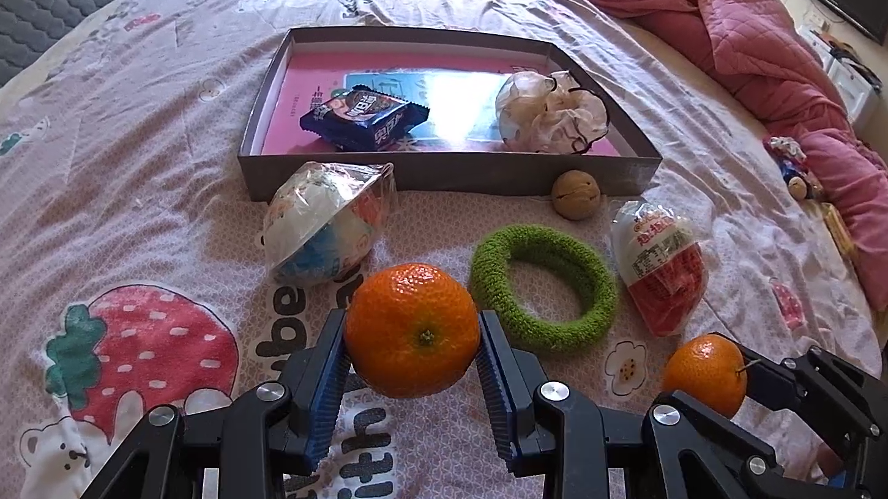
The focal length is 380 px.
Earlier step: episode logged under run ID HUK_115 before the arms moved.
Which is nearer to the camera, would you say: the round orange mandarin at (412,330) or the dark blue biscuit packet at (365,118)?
That would be the round orange mandarin.
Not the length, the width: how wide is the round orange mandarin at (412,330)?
3.7cm
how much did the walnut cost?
Can't tell the price of the walnut from a photo.
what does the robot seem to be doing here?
picking up fruit with the grippers
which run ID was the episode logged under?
HUK_115
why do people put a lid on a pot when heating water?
It keeps the heat in so the water boils faster.
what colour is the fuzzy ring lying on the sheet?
green
